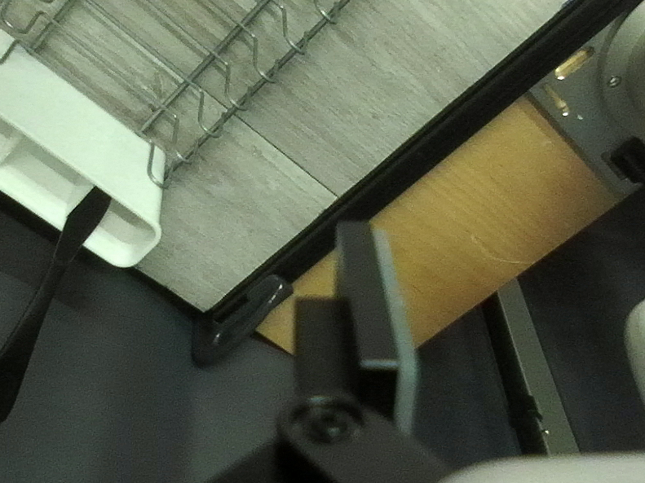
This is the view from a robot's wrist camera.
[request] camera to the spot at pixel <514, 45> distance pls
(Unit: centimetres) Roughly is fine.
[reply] The camera is 59 centimetres from the spot at pixel <514, 45>.
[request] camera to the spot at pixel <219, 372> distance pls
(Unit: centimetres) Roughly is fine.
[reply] The camera is 71 centimetres from the spot at pixel <219, 372>.
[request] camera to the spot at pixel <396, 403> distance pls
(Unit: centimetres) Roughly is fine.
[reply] The camera is 11 centimetres from the spot at pixel <396, 403>.
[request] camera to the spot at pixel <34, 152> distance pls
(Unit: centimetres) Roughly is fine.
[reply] The camera is 52 centimetres from the spot at pixel <34, 152>.
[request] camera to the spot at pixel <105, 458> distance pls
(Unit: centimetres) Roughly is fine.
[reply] The camera is 58 centimetres from the spot at pixel <105, 458>.
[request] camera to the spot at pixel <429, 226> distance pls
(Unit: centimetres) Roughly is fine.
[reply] The camera is 68 centimetres from the spot at pixel <429, 226>.
